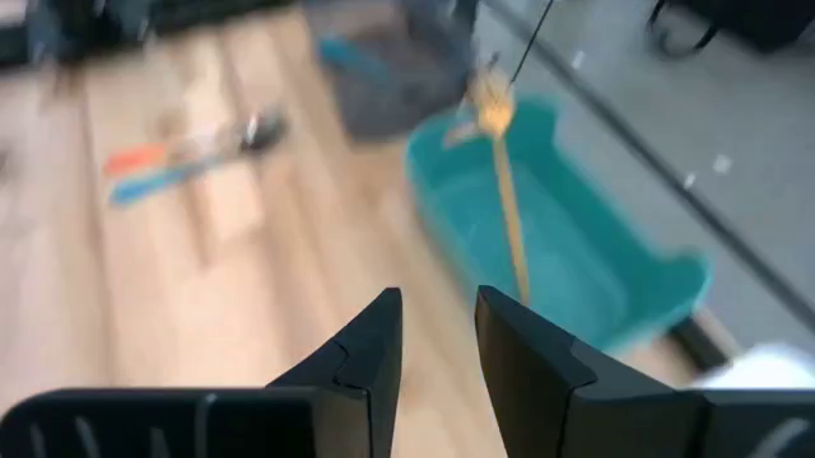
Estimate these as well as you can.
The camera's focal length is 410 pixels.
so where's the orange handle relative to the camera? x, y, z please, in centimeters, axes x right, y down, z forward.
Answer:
-25.3, -7.5, 40.1
